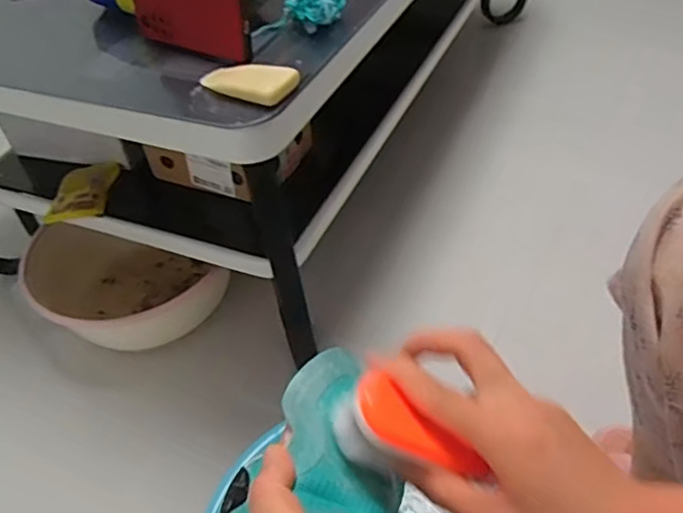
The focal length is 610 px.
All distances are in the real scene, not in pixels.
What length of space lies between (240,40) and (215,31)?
32 mm

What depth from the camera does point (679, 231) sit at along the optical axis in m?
0.407

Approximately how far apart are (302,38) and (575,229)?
0.718m

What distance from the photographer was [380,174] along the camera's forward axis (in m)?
1.322

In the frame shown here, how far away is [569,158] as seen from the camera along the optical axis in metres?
1.174

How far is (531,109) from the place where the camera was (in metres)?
1.249

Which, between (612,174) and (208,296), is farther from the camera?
(612,174)

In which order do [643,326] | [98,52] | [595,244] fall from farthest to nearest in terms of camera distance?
1. [595,244]
2. [98,52]
3. [643,326]

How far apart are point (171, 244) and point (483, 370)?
60.0 cm

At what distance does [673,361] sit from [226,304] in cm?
64.7

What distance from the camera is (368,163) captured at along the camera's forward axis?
131.9 centimetres

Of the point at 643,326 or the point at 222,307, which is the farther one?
the point at 222,307

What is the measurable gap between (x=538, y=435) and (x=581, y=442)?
0.080 ft

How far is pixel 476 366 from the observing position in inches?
12.27

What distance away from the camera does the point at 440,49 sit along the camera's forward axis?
4.964 feet

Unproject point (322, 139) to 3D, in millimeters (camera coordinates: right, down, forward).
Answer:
(-42, -252, 1300)

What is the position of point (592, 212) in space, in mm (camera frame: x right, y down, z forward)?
(474, -84, 1144)

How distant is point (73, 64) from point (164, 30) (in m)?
0.227

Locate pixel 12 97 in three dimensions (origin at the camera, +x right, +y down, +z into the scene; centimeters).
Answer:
(-35.0, -16.9, 64.4)

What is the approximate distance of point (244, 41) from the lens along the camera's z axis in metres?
0.592

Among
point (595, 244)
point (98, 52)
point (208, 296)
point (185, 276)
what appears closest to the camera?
point (98, 52)

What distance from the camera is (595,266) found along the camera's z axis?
113.6 centimetres

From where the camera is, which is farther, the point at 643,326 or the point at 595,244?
the point at 595,244
